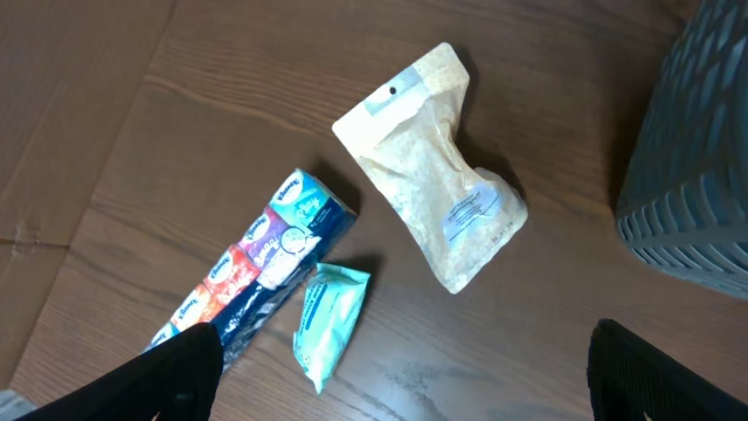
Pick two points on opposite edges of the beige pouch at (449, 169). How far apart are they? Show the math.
Actual size ≈ 20.8 cm
Endpoints: (388, 83), (502, 245)
Size in the image = √((502 - 388)² + (245 - 83)²) = 198 px
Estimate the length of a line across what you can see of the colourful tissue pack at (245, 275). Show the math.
Actual size ≈ 8.2 cm
Endpoints: (222, 256), (280, 305)
Size in the image = √((280 - 222)² + (305 - 256)²) = 76 px
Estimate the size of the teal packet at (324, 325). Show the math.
Actual size ≈ 11.3 cm
Endpoints: (310, 377), (342, 266)
Size in the image = √((342 - 310)² + (377 - 266)²) = 116 px
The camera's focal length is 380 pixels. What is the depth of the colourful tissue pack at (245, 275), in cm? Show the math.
Depth = focal length · actual size / size in the image = 380 · 8.2 / 76 = 41.0 cm
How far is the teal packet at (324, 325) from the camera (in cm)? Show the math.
Depth = focal length · actual size / size in the image = 380 · 11.3 / 116 = 37.0 cm
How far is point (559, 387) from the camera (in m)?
0.360
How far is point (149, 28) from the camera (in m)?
0.529
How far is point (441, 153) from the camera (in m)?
0.372
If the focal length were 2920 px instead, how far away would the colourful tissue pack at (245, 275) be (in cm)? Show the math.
Depth = focal length · actual size / size in the image = 2920 · 8.2 / 76 = 315.1 cm
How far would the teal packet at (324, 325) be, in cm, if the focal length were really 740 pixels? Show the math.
Depth = focal length · actual size / size in the image = 740 · 11.3 / 116 = 72.1 cm
